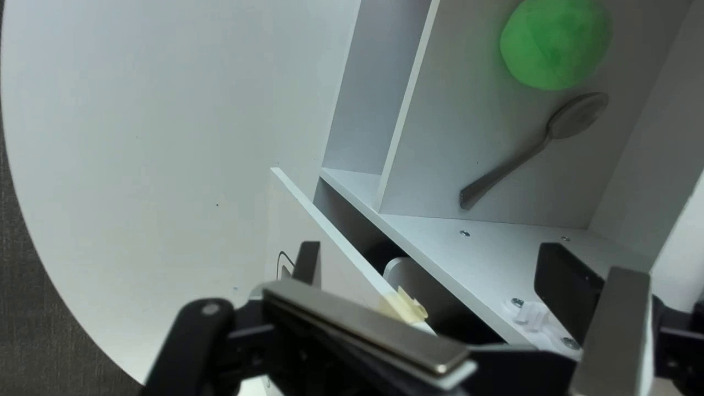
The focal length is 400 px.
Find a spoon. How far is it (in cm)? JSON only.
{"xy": [577, 116], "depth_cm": 34.3}
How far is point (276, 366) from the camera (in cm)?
10.6
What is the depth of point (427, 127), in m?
0.287
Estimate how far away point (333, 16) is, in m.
0.406
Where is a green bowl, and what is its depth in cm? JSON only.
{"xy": [555, 44], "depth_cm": 25.4}
